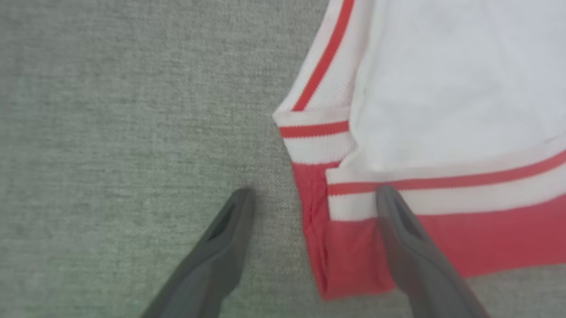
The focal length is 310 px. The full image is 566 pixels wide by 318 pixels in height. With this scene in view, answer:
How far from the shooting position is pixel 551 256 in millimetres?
95

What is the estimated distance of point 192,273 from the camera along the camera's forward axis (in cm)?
7.3

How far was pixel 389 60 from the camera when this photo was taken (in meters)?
0.105

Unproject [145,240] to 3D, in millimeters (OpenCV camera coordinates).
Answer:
(-42, 25, 101)

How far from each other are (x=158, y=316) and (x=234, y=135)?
0.057 metres

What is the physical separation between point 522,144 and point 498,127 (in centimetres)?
1.1

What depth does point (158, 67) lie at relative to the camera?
10.9cm

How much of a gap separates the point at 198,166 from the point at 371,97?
61 millimetres

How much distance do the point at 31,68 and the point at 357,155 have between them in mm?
109

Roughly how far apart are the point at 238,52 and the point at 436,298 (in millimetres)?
93

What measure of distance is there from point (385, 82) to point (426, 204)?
0.044m

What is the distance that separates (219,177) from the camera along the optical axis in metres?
0.103

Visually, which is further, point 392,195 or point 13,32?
point 13,32

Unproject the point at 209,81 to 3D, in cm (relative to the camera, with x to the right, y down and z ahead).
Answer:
(-2.3, -2.5, 10.7)

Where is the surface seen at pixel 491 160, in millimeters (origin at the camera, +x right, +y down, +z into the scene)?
(73, 0, 101)

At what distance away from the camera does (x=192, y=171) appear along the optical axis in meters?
0.103

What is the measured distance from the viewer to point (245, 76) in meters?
0.107

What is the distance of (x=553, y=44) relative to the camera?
0.105 m

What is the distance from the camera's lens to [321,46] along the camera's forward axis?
0.350 feet
